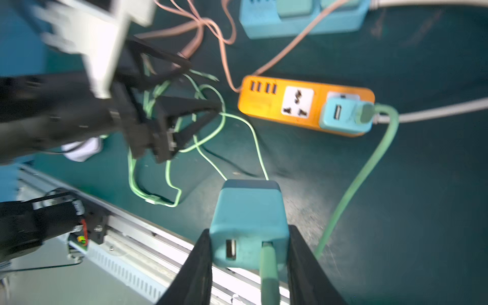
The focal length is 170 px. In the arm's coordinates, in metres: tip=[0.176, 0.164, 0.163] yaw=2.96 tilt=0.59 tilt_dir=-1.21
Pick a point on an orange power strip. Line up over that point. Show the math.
Orange power strip: at (263, 99)
Spot straight below the gripper: (245, 241)
Gap right in the picture: about -0.019 m, ignoring height (the point only appears right of the landing spot because of the viewpoint)
Gap up in the picture: about 0.111 m
Picture right, in the arm's axes = (cos(yaw), sin(yaw)) = (cos(2.96), sin(2.96)) = (-0.984, 0.181)
Picture up, in the arm's axes = (-sin(yaw), cos(yaw)) = (-0.181, -0.984)
Move = gap right * picture right + gap up * picture up = -0.019 * (-0.984, 0.181) + 0.111 * (-0.181, -0.984) = (-0.001, -0.113) m
New position = tip + move = (0.176, 0.164) + (-0.001, -0.113) = (0.175, 0.051) m
Distance to move = sqrt((-0.001)^2 + (-0.113)^2) = 0.113 m
Lined up before moving (within 0.02 m)? 0.113 >= 0.02, so no
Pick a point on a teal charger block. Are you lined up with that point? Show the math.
Teal charger block: at (248, 211)
Spot straight below the gripper: (245, 241)
Gap right in the picture: about 0.003 m
Gap up in the picture: about 0.017 m
Picture right, in the arm's axes = (cos(yaw), sin(yaw)) = (cos(2.96), sin(2.96)) = (-0.984, 0.181)
Picture up, in the arm's axes = (-sin(yaw), cos(yaw)) = (-0.181, -0.984)
Move = gap right * picture right + gap up * picture up = 0.003 * (-0.984, 0.181) + 0.017 * (-0.181, -0.984) = (-0.006, -0.016) m
New position = tip + move = (0.176, 0.164) + (-0.006, -0.016) = (0.170, 0.148) m
Distance to move = sqrt((-0.006)^2 + (-0.016)^2) = 0.017 m
Lined up (within 0.02 m)? 0.017 < 0.02, so yes
